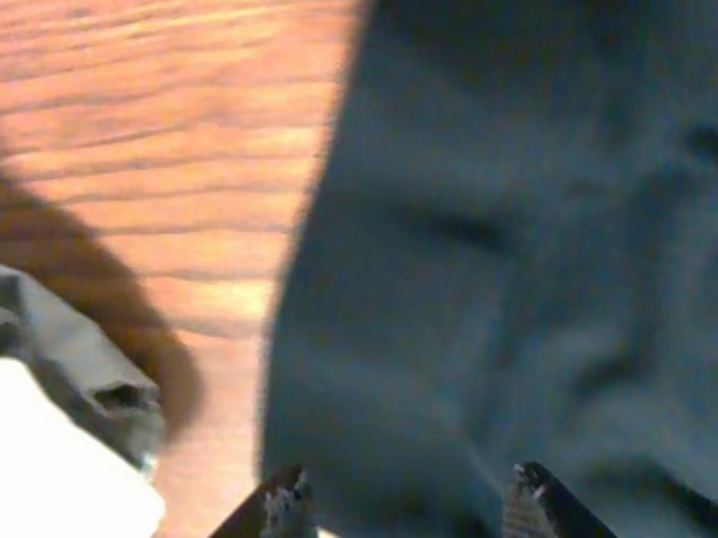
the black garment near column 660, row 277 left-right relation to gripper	Right.
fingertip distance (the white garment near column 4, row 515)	130 mm.
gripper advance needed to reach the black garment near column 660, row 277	101 mm.
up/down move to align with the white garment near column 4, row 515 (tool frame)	Down: 58 mm.
